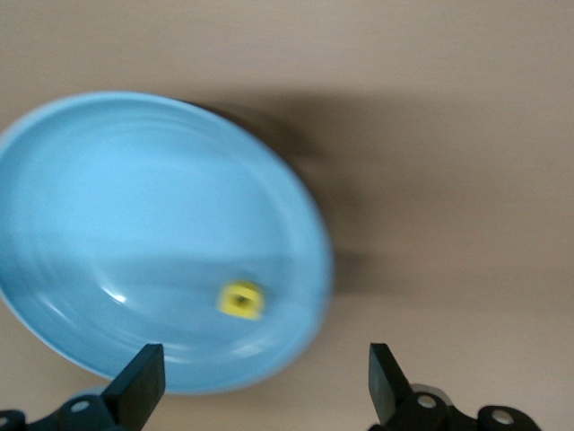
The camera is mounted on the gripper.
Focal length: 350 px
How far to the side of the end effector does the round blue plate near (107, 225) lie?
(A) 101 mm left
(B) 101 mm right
(A) 101 mm left
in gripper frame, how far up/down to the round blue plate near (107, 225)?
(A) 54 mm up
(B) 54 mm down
(A) 54 mm up
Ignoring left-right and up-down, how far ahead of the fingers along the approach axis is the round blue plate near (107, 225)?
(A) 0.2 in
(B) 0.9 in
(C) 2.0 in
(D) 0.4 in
(C) 2.0 in
